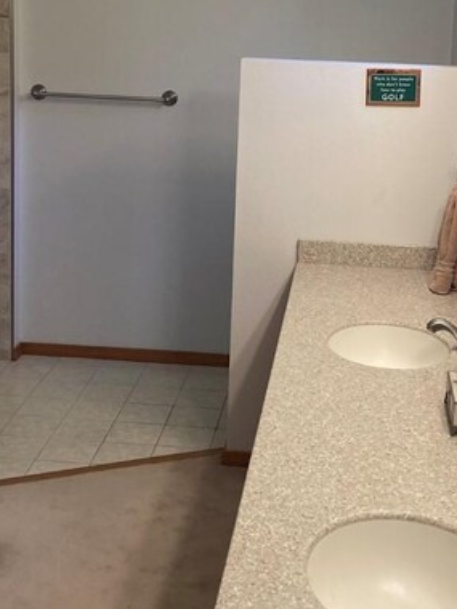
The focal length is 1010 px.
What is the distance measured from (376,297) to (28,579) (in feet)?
4.09

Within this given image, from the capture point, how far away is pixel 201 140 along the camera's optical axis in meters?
4.22

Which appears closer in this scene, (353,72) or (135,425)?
(353,72)

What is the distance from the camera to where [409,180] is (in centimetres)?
328

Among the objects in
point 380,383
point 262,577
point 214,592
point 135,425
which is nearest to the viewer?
point 262,577

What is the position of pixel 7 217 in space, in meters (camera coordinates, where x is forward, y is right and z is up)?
(4.32, -0.95, 0.38)

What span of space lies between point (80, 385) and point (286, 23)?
1719 millimetres

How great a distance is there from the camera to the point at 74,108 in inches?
167

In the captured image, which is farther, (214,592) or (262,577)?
(214,592)

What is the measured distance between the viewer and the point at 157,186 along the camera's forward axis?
4299 millimetres

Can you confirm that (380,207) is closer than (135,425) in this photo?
Yes

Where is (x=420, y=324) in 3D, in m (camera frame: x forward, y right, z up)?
(2.73, 0.51, -0.05)

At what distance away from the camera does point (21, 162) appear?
14.2 feet

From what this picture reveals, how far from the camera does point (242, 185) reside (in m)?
3.34

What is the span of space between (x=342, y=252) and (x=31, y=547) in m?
1.32

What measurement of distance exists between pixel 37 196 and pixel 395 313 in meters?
2.08

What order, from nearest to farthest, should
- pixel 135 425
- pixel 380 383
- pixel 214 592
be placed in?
pixel 380 383 < pixel 214 592 < pixel 135 425

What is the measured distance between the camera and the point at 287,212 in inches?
132

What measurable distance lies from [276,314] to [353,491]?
66.6 inches

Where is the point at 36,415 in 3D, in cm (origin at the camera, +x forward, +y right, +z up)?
(396, -74, -42)

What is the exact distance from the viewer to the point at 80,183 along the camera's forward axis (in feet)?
14.2

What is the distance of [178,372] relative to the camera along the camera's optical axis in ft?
14.6

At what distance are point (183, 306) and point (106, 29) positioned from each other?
48.6 inches
